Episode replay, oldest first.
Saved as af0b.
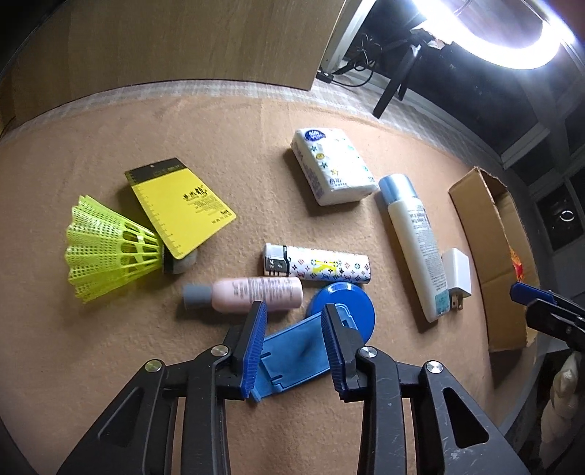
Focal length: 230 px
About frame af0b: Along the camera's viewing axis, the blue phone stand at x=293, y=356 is twelve centimetres out.
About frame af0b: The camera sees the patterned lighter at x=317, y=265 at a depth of fifteen centimetres.
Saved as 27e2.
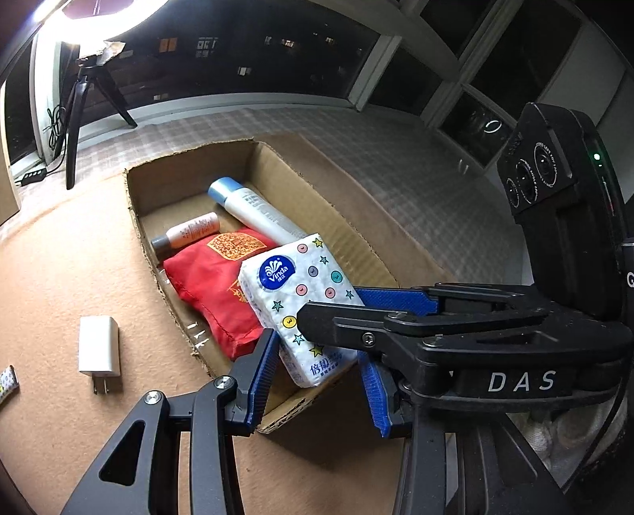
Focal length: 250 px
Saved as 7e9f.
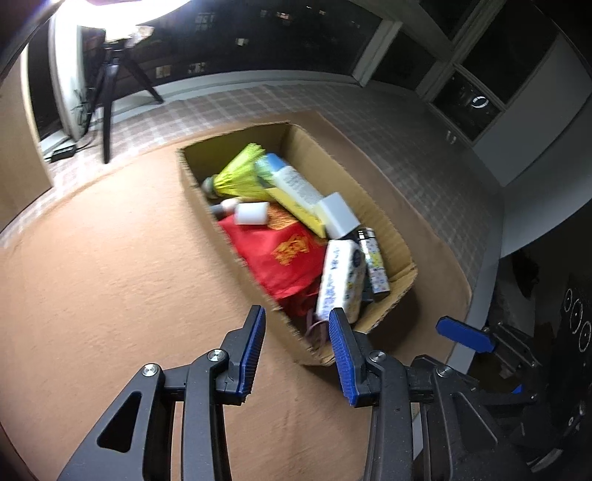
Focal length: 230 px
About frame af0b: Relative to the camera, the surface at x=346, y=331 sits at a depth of nine centimetres.
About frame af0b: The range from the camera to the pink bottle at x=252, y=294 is twelve centimetres.
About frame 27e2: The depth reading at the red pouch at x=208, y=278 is sixteen centimetres.
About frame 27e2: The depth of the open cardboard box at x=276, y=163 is twenty-six centimetres.
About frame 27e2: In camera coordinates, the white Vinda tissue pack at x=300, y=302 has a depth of twelve centimetres.
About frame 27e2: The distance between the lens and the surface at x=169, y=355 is sixteen centimetres.
